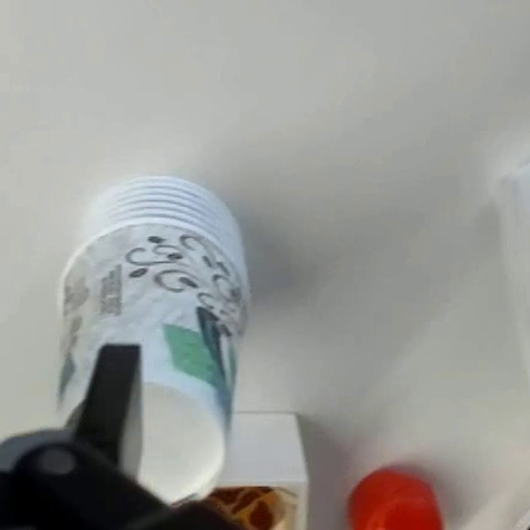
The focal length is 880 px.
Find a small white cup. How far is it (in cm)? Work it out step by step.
Position in the image: (156, 275)
Edges: (63, 329), (235, 346)
Apparent span = √((235 − 63)² + (346 − 329)²) = 173 px
Real span ≈ 6.8 cm
Distance from the camera = focal length × real span / apparent span = 880 × 6.8 / 173 = 34.6 cm
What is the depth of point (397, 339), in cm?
48.7
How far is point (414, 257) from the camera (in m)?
0.465
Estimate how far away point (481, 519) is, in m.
0.547
